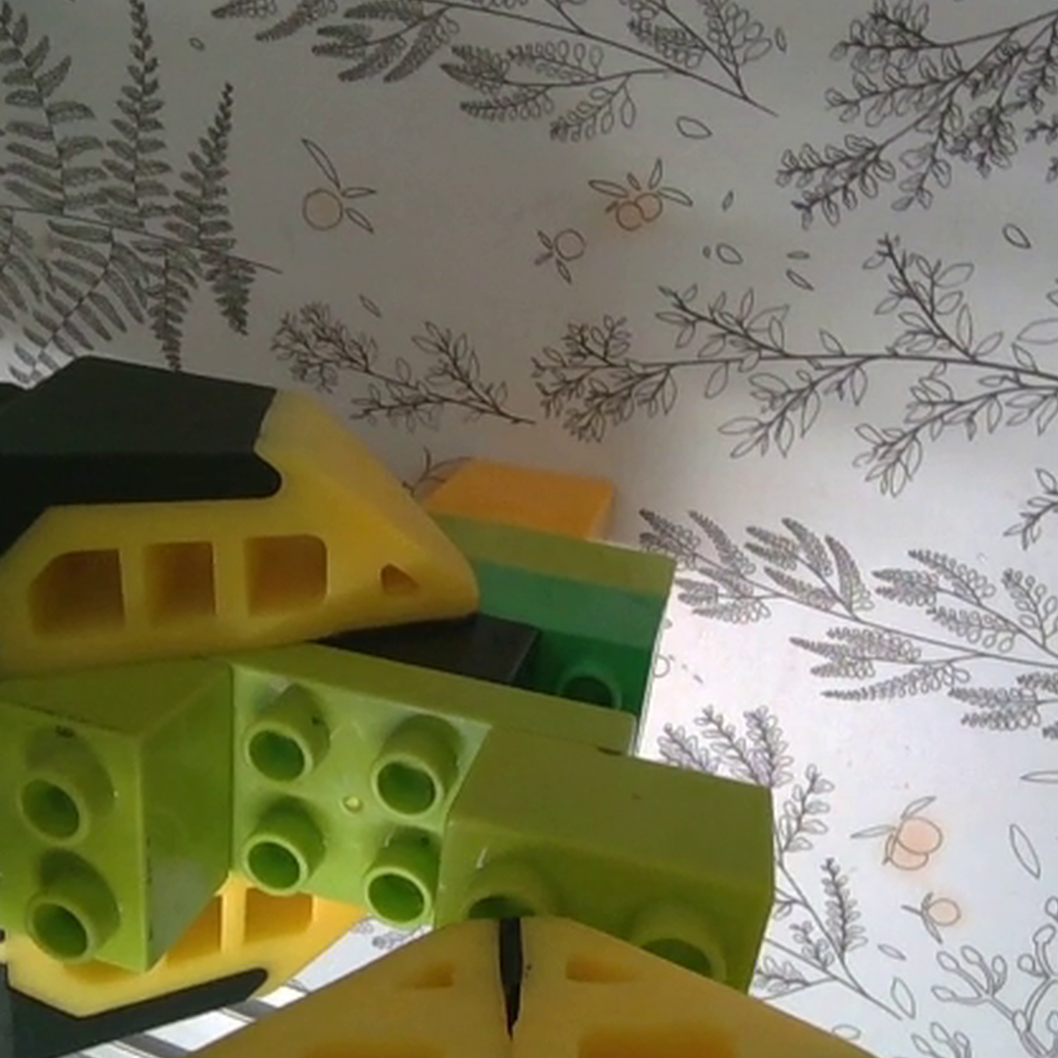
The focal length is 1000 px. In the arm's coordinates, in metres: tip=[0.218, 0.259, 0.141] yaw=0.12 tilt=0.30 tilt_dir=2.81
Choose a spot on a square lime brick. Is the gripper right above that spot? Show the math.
Square lime brick: pixel (69, 795)
Where the gripper would land: (659, 579)
Offset right in the picture ≈ -0.050 m
Offset up in the picture ≈ 0.009 m (measured in the arm's xy plane; from this camera angle, the point appears below the landing spot)
Picture right, in the arm's axes = (cos(yaw), sin(yaw)) = (cos(0.12), sin(0.12)) = (0.993, 0.120)
Picture up, in the arm's axes = (-sin(yaw), cos(yaw)) = (-0.120, 0.993)
Move = offset right × picture right + offset up × picture up = -0.050 × (0.993, 0.120) + 0.009 × (-0.120, 0.993) = (-0.051, 0.003) m
New position = tip + move = (0.218, 0.259) + (-0.051, 0.003) = (0.167, 0.262) m
Distance to move = √((-0.051)² + 0.003²) = 0.051 m
Lined up (within 0.02 m)? 0.051 ≥ 0.02, so no
